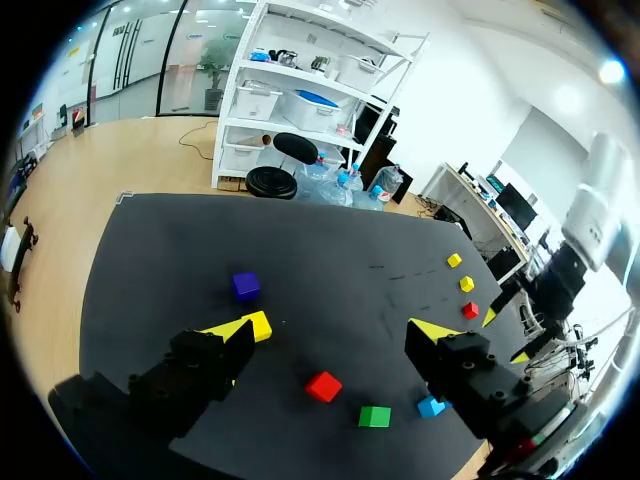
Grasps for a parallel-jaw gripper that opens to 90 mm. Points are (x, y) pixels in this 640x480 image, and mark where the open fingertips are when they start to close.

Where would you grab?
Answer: [[304, 374], [334, 399]]

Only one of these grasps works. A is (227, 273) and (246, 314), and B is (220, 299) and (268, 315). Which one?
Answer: A

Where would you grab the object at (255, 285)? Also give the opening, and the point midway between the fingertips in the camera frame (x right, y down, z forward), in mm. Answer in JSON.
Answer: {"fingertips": [[226, 295], [262, 286]], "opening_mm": 54, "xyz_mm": [-119, 65, 273]}

